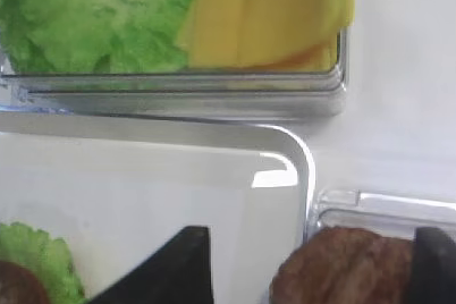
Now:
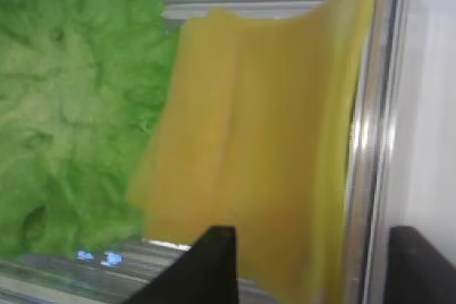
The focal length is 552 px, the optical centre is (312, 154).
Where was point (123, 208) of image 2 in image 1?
[168, 56]
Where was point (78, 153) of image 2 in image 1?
[136, 19]
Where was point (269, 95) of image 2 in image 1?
out of view
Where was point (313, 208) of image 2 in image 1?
[317, 7]
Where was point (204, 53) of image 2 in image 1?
out of view
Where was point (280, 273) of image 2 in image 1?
[291, 61]
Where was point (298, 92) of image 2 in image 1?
out of view
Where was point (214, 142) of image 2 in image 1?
[238, 3]
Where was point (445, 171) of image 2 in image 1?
[369, 29]
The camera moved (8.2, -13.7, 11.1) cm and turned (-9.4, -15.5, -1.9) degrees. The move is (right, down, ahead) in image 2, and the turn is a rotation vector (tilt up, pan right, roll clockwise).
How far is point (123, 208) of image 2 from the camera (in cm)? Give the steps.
Match in image 1: (168, 56)
Lens distortion: small
Without the rotation = (168, 56) rotated by (9.4, 15.5, 1.9) degrees = (323, -39)
Shift in y = -39 - 208 = -247 px
Pixels from centre = -39 - 154 = -193 px
Depth = (focal length * move down - pixels from centre * move ahead) / shift = (552 * (-13.7) - (-193) * 11.1) / (-247) = (-7562.4 - (-2142.3)) / (-247) = -5420.1 / (-247) = 21.9 cm
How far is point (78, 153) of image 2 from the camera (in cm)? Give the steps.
Match in image 1: (136, 19)
Lens distortion: small
Without the rotation = (136, 19) rotated by (9.4, 15.5, 1.9) degrees = (292, -77)
Shift in y = -77 - 153 = -230 px
Pixels from centre = -77 - 154 = -231 px
Depth = (focal length * move down - pixels from centre * move ahead) / shift = (552 * (-13.7) - (-231) * 11.1) / (-230) = (-7562.4 - (-2564.1)) / (-230) = -4998.3 / (-230) = 21.7 cm
